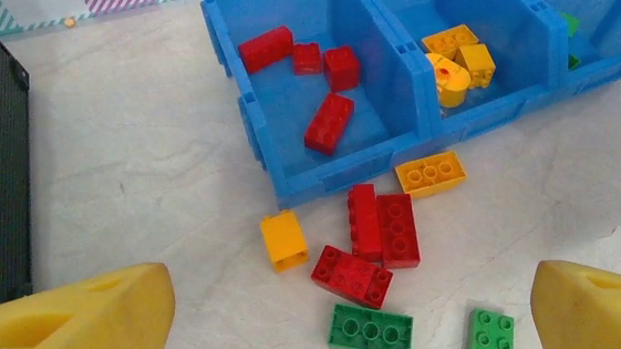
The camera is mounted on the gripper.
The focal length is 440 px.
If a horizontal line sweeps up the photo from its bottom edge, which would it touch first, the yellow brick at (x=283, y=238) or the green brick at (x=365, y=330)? The green brick.
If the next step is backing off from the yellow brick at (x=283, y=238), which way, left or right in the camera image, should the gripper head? Right.
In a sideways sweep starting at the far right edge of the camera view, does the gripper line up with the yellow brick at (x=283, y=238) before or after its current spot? After.
